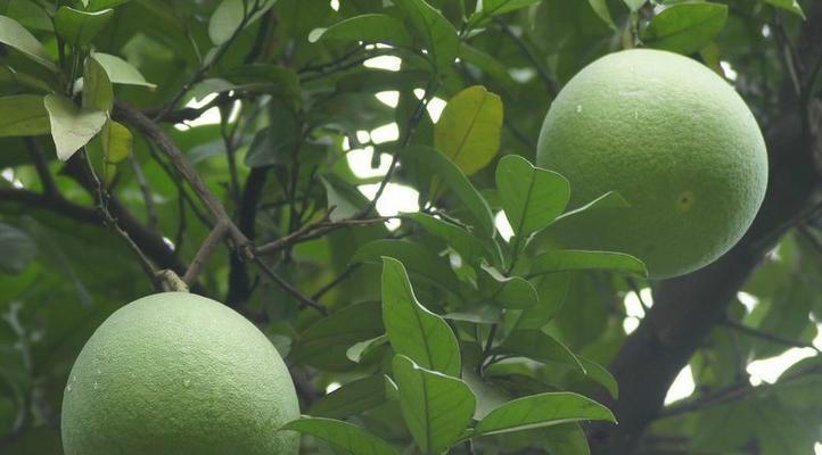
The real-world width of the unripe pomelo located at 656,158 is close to 6 inches.
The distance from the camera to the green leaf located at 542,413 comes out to 42 inches.
